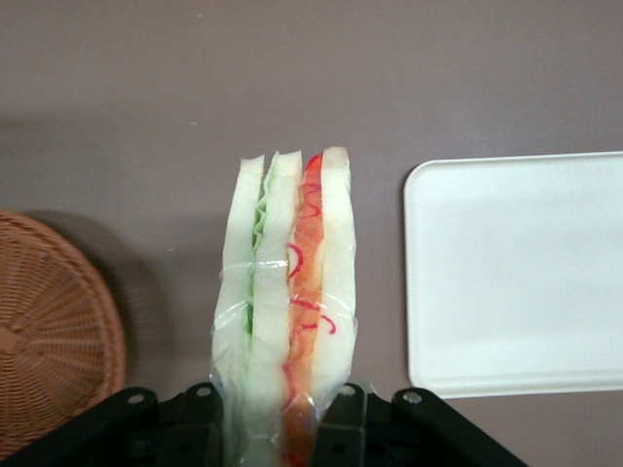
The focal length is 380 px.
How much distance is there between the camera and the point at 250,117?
410 mm

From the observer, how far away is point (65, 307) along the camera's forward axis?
408 mm

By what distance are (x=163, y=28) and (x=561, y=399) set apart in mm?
610

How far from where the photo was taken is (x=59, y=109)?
0.410m

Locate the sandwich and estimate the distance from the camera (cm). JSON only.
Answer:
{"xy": [287, 311], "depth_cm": 13.2}

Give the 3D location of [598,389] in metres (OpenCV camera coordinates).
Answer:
(0.327, 0.174, 0.432)

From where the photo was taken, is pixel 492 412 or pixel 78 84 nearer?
pixel 78 84

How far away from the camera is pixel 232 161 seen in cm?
41.4

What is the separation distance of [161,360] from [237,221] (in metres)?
0.337

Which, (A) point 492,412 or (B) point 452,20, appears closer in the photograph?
(B) point 452,20

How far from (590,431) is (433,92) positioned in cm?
42.8

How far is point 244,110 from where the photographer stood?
0.410 meters

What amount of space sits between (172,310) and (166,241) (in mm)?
79

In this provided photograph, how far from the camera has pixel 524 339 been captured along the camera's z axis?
1.400 feet

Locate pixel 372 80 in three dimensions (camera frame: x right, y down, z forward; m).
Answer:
(0.063, -0.171, 0.407)

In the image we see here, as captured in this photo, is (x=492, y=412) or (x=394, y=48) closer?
(x=394, y=48)

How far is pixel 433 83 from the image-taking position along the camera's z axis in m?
0.407

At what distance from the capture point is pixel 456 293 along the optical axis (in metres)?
0.422
